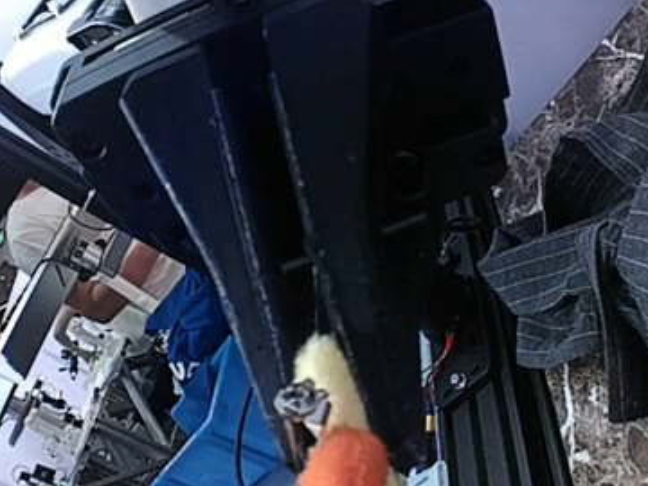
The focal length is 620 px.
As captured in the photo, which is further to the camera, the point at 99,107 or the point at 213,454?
the point at 213,454

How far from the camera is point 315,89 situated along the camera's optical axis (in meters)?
0.101

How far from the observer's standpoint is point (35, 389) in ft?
10.856

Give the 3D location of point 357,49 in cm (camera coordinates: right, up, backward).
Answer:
(0.6, 3.3, -10.2)

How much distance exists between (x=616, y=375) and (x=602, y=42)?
1.369 ft

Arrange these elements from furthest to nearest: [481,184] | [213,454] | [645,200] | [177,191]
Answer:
[213,454]
[645,200]
[481,184]
[177,191]

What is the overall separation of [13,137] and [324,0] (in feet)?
2.429

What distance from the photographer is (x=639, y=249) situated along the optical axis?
0.239 m

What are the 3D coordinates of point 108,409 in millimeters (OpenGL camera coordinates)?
(-1374, -1064, -3685)

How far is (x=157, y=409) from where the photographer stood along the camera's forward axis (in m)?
3.775

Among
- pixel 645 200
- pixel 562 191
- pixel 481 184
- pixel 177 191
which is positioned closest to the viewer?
pixel 177 191

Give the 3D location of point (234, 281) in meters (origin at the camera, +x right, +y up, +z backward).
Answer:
(-0.014, -0.006, -0.095)

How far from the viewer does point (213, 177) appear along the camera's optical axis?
3.96 inches

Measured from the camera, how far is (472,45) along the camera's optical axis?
12.9 cm

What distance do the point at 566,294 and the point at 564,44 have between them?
1.171 feet

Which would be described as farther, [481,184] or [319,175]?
[481,184]

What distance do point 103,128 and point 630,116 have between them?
0.990 ft

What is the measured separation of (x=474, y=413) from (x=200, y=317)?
483mm

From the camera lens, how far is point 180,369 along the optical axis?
0.863 meters

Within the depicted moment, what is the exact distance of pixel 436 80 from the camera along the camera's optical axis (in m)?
0.134

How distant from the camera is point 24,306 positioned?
88.8 centimetres

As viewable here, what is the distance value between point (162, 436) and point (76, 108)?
3.839 m

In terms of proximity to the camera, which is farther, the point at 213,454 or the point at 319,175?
the point at 213,454
